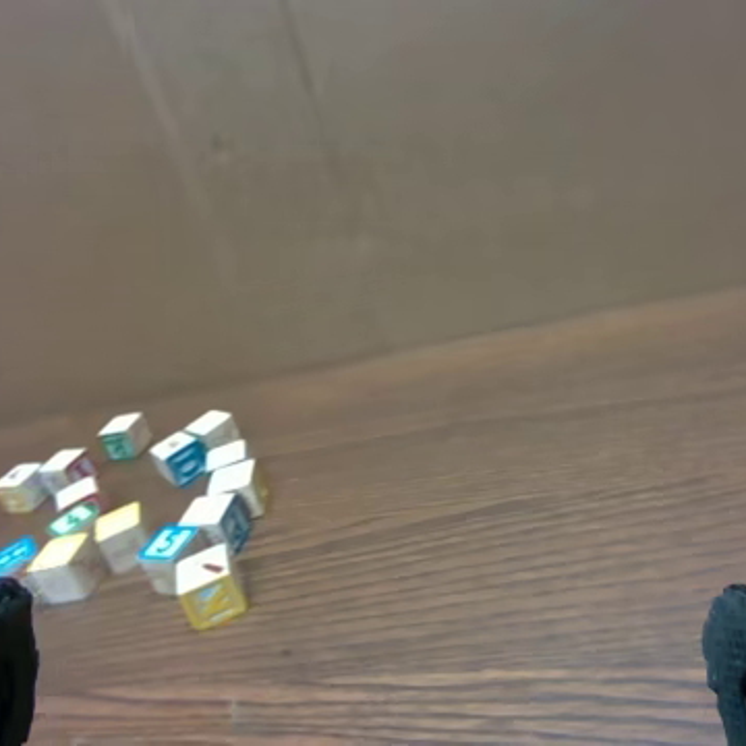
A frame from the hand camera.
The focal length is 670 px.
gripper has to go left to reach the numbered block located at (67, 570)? Yes
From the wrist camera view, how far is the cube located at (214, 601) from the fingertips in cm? 31.2
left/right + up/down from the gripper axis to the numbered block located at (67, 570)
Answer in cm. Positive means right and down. -20.7, 22.5
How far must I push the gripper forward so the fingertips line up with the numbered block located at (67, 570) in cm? 26.5
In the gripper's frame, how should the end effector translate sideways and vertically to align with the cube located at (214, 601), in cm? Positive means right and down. -9.7, 20.3
